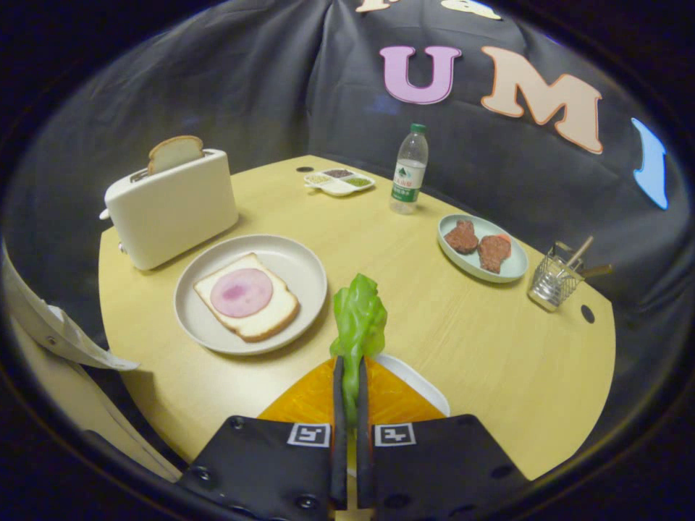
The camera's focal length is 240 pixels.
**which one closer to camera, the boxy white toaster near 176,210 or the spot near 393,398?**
the spot near 393,398

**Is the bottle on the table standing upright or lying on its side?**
Standing upright

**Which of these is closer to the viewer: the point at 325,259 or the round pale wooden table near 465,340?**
the round pale wooden table near 465,340

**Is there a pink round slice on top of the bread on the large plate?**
Yes, there is.

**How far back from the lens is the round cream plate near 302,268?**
~33.6 cm

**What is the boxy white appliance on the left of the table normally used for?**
It is used for toasting slices of bread.

